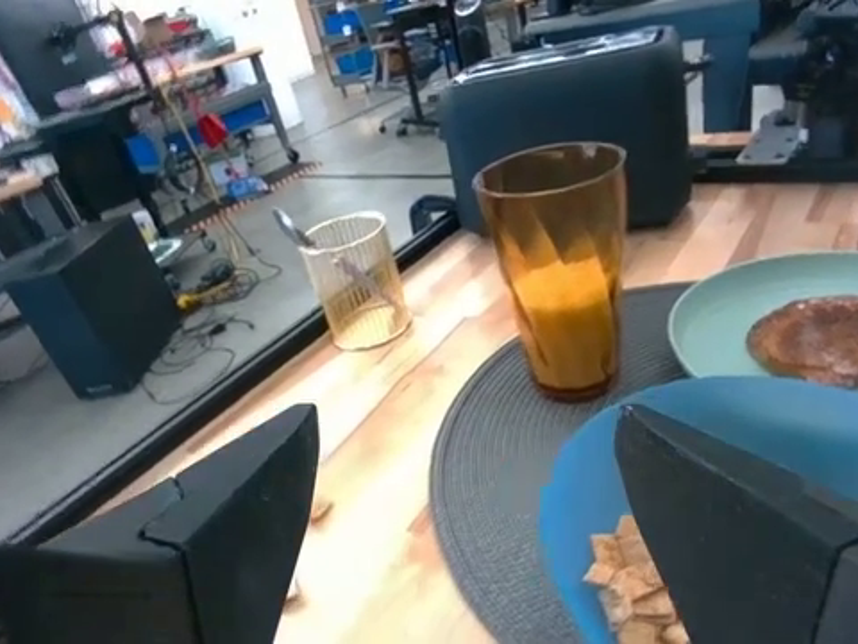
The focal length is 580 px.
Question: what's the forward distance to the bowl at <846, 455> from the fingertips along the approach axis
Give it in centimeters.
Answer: 13.5 centimeters

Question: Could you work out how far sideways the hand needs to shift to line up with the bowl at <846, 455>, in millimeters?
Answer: right by 190 millimeters

